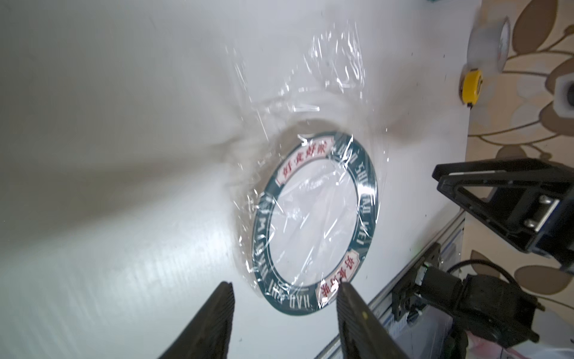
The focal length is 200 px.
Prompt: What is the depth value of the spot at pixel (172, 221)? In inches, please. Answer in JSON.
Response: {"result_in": 5.5}

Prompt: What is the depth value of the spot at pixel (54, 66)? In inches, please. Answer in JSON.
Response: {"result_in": 3.9}

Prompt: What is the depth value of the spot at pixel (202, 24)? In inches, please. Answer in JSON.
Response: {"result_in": 5.2}

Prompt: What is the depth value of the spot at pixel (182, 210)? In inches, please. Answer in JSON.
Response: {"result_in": 5.6}

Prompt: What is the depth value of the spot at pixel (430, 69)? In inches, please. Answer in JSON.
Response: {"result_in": 13.0}

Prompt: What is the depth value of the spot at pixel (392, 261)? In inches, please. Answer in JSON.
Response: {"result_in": 13.8}

